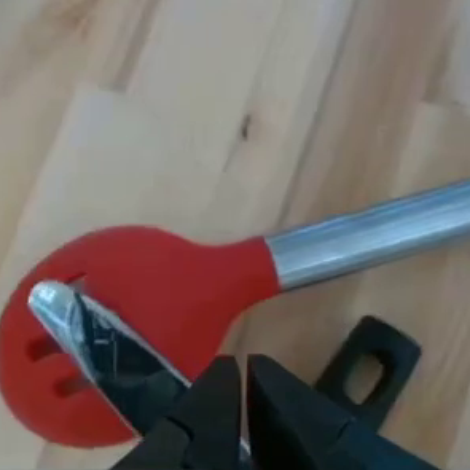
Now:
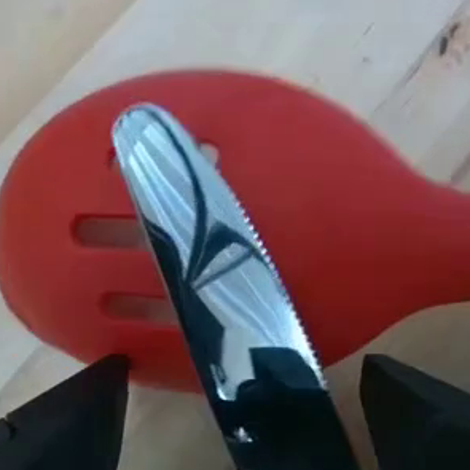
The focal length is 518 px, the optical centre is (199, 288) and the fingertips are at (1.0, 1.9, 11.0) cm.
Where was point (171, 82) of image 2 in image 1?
[64, 250]
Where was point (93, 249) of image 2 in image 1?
[41, 359]
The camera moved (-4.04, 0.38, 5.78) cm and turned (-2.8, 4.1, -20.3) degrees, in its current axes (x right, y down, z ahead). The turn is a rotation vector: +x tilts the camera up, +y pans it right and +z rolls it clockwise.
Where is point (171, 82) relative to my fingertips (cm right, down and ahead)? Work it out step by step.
Same point in image 1: (64, 250)
Lens distortion: small
Without the rotation = (64, 250) rotated by (2.8, -4.1, 20.3) degrees = (50, 171)
Parallax in x = 50 - 171 = -121 px
Pixels from centre = 50 - 199 = -149 px
Depth = (focal length * move right - pixels from centre * move ahead) / parallax = (518 * (-4.04) - (-149) * 5.78) / (-121) = (-2092.72 - (-861.22)) / (-121) = -1231.5 / (-121) = 10.2 cm
Right of the camera = (x - centre x) * depth / focal length = (171 - 199) * 10.2 / 518 = -0.6 cm
Down from the camera = (y - centre y) * depth / focal length = (82 - 288) * 10.2 / 518 = -4.1 cm
From the fingertips = (right, down, depth) - fingertips = (-0.6, -4.1, 10.2) - (1.0, 1.9, 11.0) = (-1.6, -6.0, -0.8) cm
Would closing now pinch that exact spot? no
